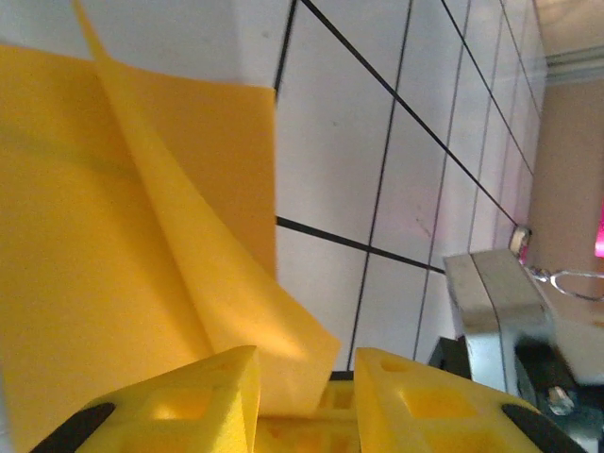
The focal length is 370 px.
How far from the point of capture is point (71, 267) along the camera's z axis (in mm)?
104

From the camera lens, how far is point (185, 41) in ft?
0.41

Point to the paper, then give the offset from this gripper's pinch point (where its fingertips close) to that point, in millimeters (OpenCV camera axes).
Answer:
(113, 236), offset (-58, -32, 19)

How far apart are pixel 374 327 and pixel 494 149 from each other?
0.30m

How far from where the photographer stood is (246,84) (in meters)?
0.15

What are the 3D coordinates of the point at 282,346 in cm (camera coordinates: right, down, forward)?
(-0.7, 4.6, 14.4)

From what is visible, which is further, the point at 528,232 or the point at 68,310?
the point at 528,232

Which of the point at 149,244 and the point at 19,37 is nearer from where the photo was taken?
the point at 19,37

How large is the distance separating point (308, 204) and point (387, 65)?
11.1 cm

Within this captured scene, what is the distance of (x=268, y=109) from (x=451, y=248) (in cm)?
25.1

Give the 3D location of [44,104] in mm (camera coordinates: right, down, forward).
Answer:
(-67, -33, 97)

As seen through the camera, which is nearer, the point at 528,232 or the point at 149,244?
the point at 149,244

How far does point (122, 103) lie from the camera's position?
0.11 m

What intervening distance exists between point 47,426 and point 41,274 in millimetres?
43

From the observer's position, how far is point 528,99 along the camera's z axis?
548 mm

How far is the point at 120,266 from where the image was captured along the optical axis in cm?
11.5

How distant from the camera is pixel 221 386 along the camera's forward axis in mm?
70

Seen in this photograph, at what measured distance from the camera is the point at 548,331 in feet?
0.31
